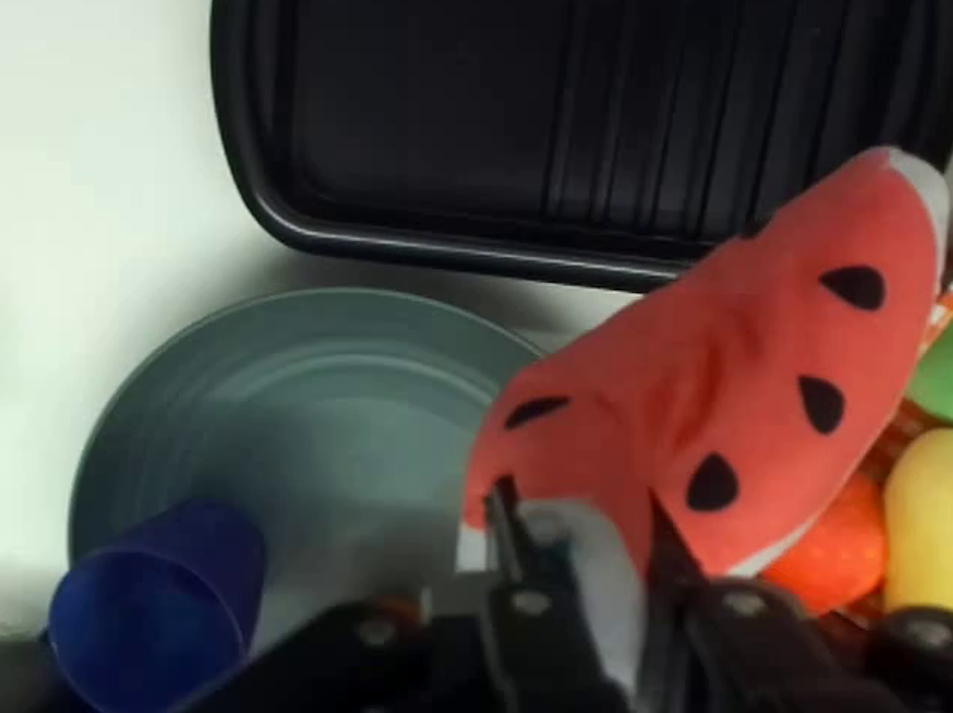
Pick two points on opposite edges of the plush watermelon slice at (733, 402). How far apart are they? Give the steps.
Actual span ≈ 4.6 cm
Edge pixels: (661, 290), (810, 523)
Span in pixels = √((810 − 661)² + (523 − 290)²) = 277 px
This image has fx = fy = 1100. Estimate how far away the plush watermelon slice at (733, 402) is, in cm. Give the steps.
Distance = focal length × actual span ÷ span in pixels = 1100 × 4.6 ÷ 277 = 18.3 cm
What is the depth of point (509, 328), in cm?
44.6
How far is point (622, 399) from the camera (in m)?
0.170
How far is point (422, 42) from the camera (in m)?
0.417
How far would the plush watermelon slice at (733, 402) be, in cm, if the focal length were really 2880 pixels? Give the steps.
Distance = focal length × actual span ÷ span in pixels = 2880 × 4.6 ÷ 277 = 47.8 cm
